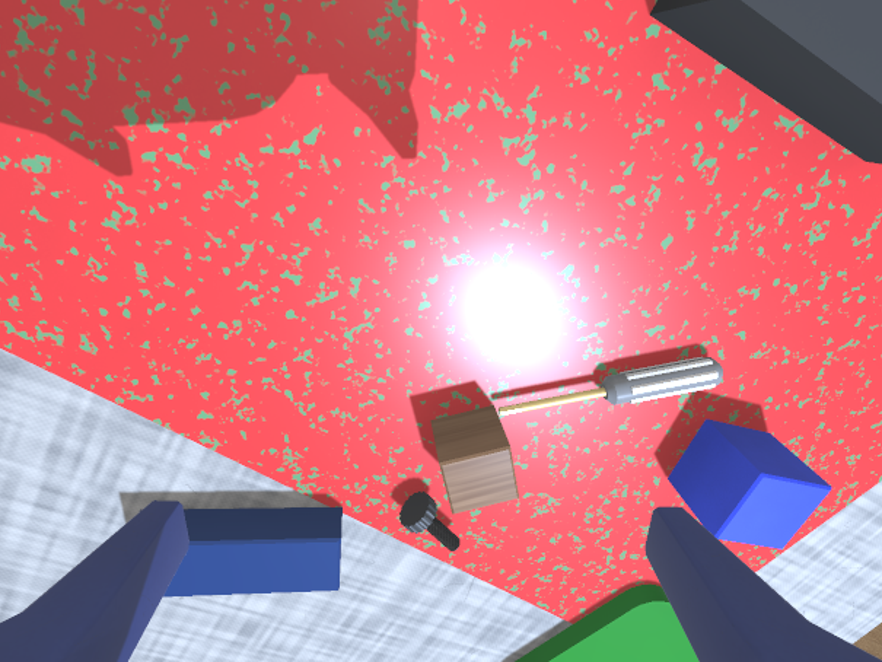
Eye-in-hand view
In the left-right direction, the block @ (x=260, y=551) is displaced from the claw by 3.0 inches left.
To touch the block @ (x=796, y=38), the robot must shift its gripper 4.2 inches right, 4.0 inches up and 3.0 inches forward.
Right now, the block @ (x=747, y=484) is 7.7 inches from the gripper tips.
